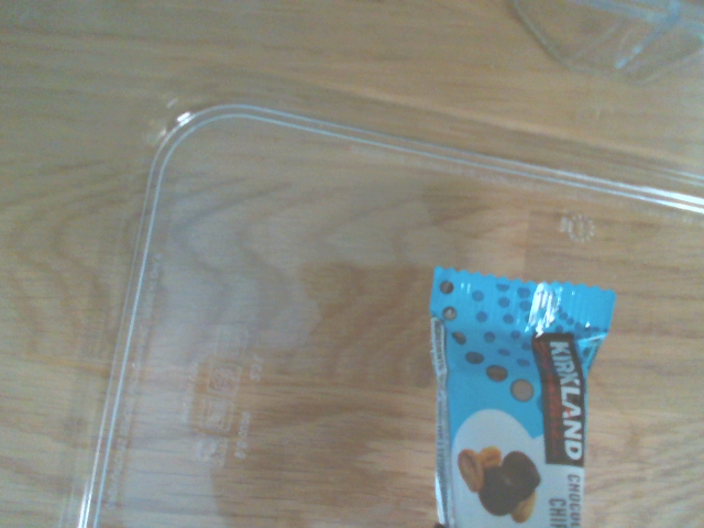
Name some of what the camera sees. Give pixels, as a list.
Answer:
- protein bar [513,440]

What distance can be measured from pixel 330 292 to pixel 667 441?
10.2 cm

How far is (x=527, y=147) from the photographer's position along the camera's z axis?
0.184m

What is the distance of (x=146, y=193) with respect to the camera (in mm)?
176

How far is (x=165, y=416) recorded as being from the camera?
17.7 centimetres

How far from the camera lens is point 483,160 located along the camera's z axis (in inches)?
7.20

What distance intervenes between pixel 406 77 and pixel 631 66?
0.207 ft

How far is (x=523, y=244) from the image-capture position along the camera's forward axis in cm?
18.4

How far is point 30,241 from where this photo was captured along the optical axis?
17.4cm

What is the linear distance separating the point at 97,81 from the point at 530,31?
0.117 m

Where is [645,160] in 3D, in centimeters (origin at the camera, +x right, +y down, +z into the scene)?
(8.1, -2.7, 18.7)

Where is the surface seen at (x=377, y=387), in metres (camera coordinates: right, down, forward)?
(0.007, 0.035, 0.181)

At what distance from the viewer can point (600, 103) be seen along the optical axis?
0.186 meters

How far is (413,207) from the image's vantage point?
0.595 ft

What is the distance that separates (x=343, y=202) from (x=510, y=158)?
48 millimetres
